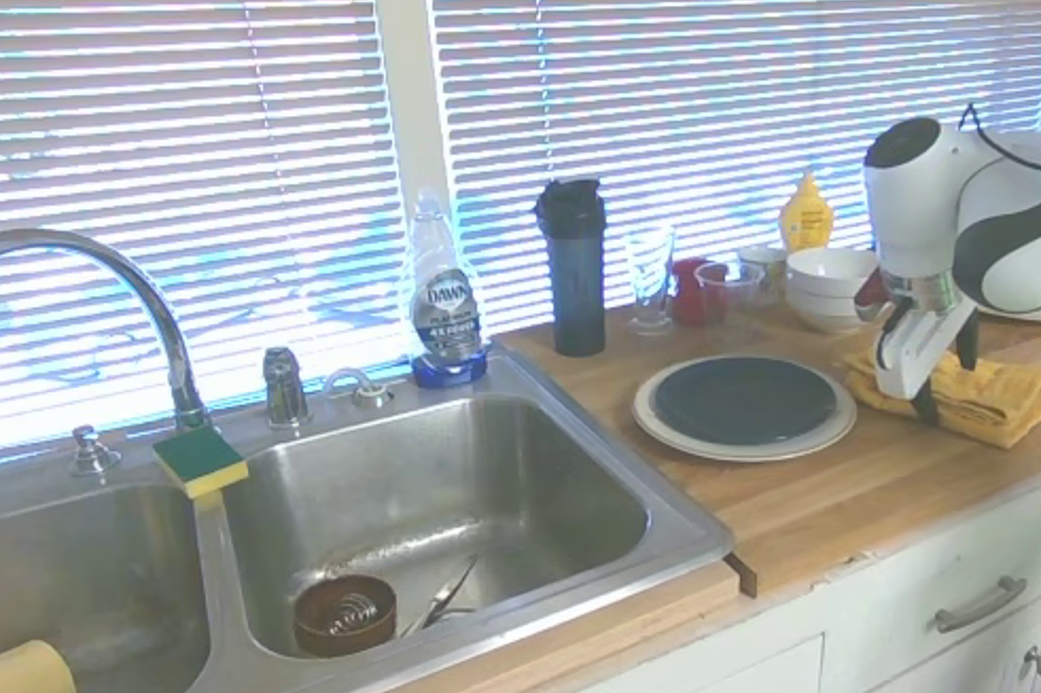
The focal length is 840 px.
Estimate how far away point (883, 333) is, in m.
0.823
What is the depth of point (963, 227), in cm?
72.3
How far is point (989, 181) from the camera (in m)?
0.722
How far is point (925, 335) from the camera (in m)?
0.856
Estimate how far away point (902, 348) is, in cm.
82.6
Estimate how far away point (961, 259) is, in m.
0.703
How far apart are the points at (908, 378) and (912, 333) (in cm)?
4.7
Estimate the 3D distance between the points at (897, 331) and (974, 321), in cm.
16.1
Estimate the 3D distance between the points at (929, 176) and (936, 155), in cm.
1.8
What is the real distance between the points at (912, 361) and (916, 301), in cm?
6.0
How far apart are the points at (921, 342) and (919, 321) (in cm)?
2.7
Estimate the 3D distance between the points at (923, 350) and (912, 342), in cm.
3.1
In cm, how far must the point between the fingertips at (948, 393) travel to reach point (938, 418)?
4.8
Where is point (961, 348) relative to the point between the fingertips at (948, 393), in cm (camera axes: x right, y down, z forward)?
1.1, -5.1, -0.8
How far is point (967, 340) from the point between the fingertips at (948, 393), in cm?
6.7
